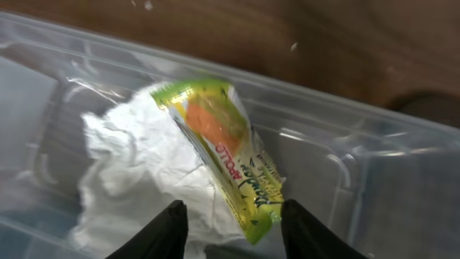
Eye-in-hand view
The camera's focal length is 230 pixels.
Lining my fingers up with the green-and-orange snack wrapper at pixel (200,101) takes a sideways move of 2.0cm left.
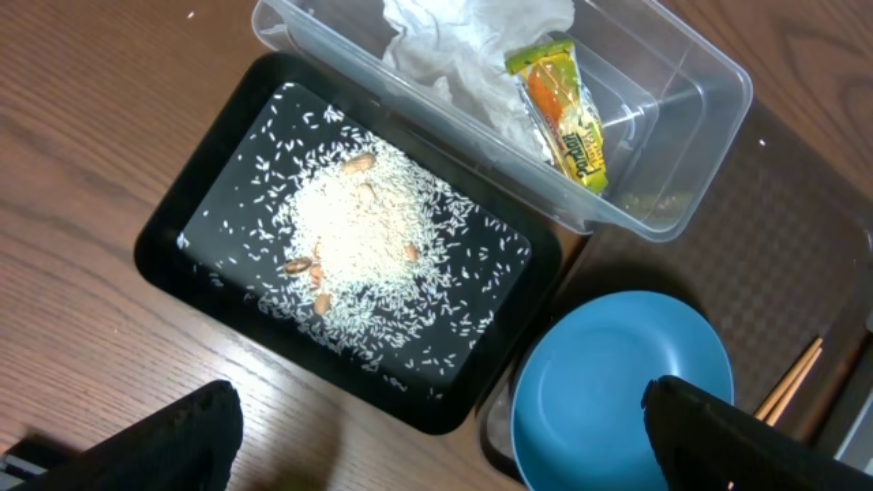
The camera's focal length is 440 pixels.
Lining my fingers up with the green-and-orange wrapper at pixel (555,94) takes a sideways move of 8.8cm right.
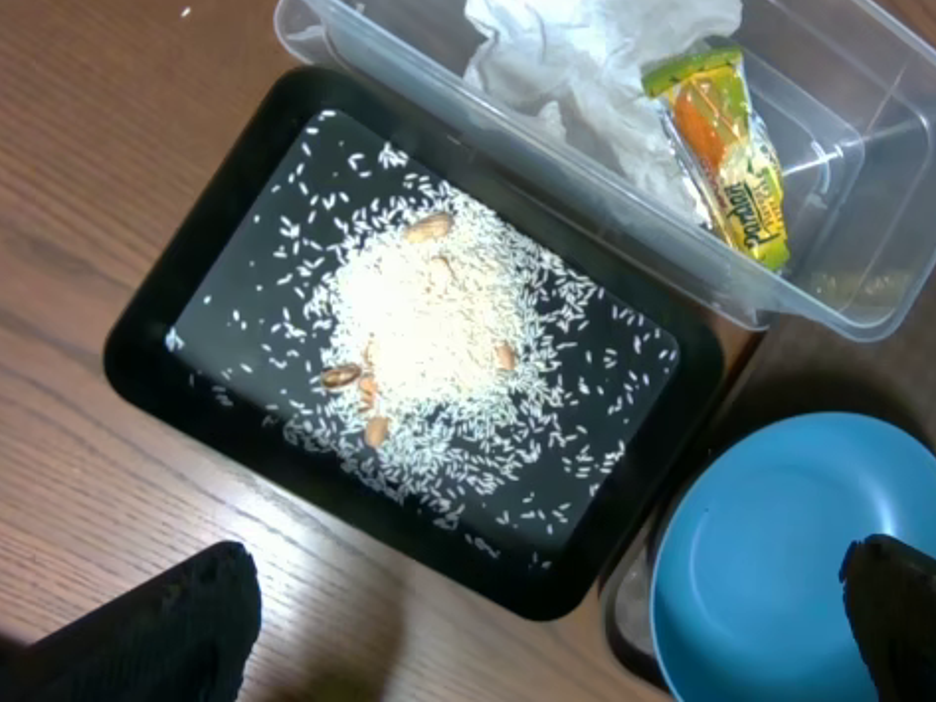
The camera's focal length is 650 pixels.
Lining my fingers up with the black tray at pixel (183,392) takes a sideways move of 19.3cm left.
